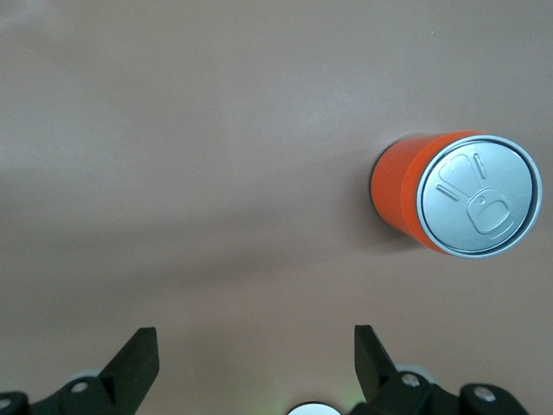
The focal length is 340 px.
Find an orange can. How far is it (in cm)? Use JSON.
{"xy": [460, 190], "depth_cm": 44.0}
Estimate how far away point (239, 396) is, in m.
0.721
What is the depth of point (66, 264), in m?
0.674
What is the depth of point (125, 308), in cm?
68.9
